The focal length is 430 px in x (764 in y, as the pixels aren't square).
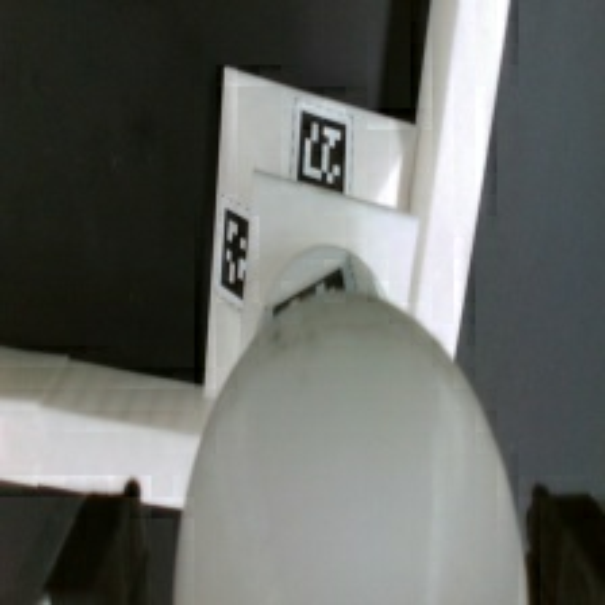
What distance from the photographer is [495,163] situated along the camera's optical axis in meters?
0.21

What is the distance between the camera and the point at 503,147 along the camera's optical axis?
0.20 metres

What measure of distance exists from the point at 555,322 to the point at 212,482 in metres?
0.21

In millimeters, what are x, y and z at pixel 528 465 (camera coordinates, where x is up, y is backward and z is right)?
(-52, -234, 121)

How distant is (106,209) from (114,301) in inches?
0.95

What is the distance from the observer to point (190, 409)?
0.627 feet

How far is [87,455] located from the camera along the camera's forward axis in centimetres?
17.5

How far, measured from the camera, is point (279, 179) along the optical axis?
13.6cm

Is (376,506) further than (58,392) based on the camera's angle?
No

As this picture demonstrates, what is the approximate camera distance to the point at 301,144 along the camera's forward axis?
17.9 cm

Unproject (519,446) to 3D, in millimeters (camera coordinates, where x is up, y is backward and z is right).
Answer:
(-45, -232, 115)

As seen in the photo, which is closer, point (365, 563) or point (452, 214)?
point (365, 563)

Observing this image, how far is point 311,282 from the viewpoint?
4.70 inches

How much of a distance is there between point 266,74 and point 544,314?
0.16m

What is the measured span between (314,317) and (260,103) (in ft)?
0.40

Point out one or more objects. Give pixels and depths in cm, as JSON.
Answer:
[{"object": "bulb", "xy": [338, 460], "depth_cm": 6.2}]

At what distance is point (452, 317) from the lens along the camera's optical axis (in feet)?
0.60

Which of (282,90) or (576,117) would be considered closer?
(282,90)
